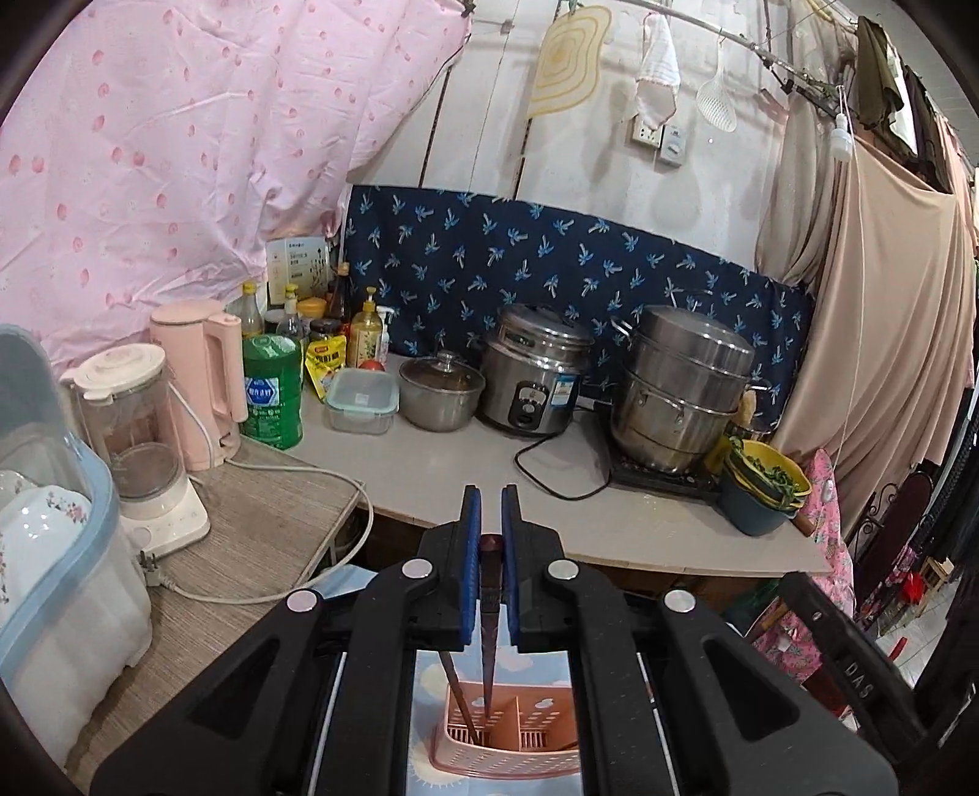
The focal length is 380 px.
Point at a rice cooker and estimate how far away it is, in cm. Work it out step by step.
Pixel: (535, 373)
Opposite edges: (512, 432), (550, 311)
Span in the image = sqrt((550 - 512)**2 + (432 - 311)**2) = 127 px
Actual span ~ 28.2 cm
Depth = focal length * actual span / span in the image = 380 * 28.2 / 127 = 84.4 cm
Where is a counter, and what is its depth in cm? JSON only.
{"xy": [453, 483], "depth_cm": 65.2}
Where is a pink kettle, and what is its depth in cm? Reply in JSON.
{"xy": [204, 380], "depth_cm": 41.7}
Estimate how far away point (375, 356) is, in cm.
92.1
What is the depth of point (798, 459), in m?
0.897
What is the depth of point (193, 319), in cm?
38.2
